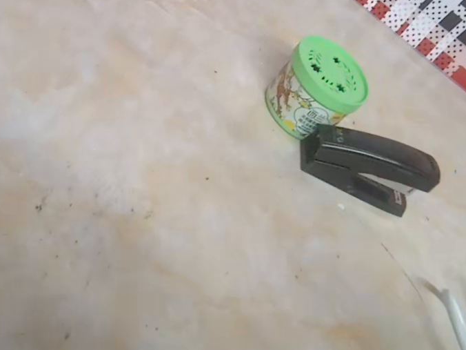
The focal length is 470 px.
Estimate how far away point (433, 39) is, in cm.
63.8
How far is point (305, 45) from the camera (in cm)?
37.3
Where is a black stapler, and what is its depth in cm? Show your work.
Position in the image: (340, 153)
Opposite edges: (305, 137), (426, 191)
Size in pixels = √((426 − 305)² + (191 − 137)²) = 133 px
Physical size ≈ 10.2 cm
Distance = focal length × physical size ÷ size in pixels = 470 × 10.2 ÷ 133 = 36.0 cm
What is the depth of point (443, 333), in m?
0.34
